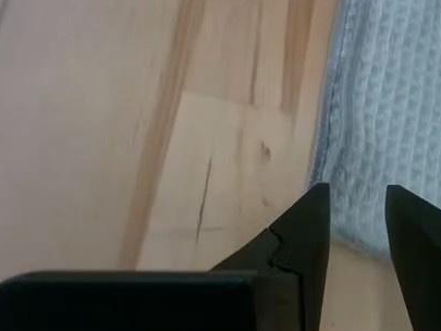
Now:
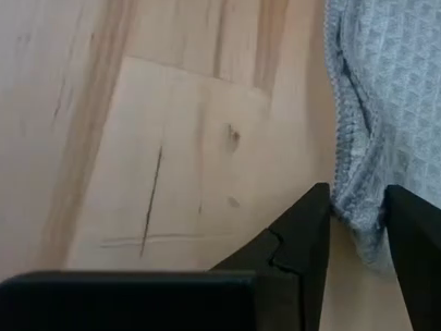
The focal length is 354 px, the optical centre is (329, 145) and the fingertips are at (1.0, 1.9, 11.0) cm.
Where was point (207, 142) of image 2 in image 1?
[244, 155]
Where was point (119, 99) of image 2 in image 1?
[179, 123]
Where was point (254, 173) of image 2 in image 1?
[279, 182]
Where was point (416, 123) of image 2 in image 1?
[413, 140]
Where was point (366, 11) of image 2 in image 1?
[367, 52]
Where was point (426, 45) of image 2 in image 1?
[421, 76]
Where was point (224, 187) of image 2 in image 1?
[258, 191]
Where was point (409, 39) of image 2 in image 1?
[406, 72]
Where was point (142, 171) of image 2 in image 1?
[196, 180]
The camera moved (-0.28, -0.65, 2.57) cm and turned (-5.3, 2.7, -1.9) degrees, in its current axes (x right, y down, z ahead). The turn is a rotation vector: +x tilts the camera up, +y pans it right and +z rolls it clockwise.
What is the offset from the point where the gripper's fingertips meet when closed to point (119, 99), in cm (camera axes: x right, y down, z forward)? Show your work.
Same point in image 1: (179, 123)
Lens distortion: small
Without the rotation = (179, 123) rotated by (5.3, -2.7, 1.9) degrees = (159, 84)
Disparity in x = 159 - 119 = 40 px
Pixels from centre = 159 - 329 = -170 px
Depth = (focal length * move right - pixels from centre * move ahead) / disparity = (354 * (-0.28) - (-170) * 2.57) / 40 = (-99.12 - (-436.9)) / 40 = 337.78 / 40 = 8.4 cm
Right of the camera = (x - centre x) * depth / focal length = (119 - 329) * 8.4 / 354 = -5.0 cm
Down from the camera = (y - centre y) * depth / focal length = (99 - 145) * 8.4 / 354 = -1.1 cm
Offset = (right, down, depth) - fingertips = (-5.0, -1.1, 8.4) - (1.0, 1.9, 11.0) = (-6.0, -3.0, -2.6) cm
Between the fingers? no
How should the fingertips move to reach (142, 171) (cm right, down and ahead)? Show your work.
Same point in image 1: (196, 180)
Lens distortion: small
Without the rotation = (196, 180) rotated by (5.3, -2.7, 1.9) degrees = (177, 143)
Disparity in x = 177 - 142 = 35 px
Pixels from centre = 177 - 329 = -152 px
Depth = (focal length * move right - pixels from centre * move ahead) / disparity = (354 * (-0.28) - (-152) * 2.57) / 35 = (-99.12 - (-390.64)) / 35 = 291.52 / 35 = 8.3 cm
Right of the camera = (x - centre x) * depth / focal length = (142 - 329) * 8.3 / 354 = -4.4 cm
Down from the camera = (y - centre y) * depth / focal length = (171 - 145) * 8.3 / 354 = 0.6 cm
Offset = (right, down, depth) - fingertips = (-4.4, 0.6, 8.3) - (1.0, 1.9, 11.0) = (-5.4, -1.3, -2.7) cm
Between the fingers? no
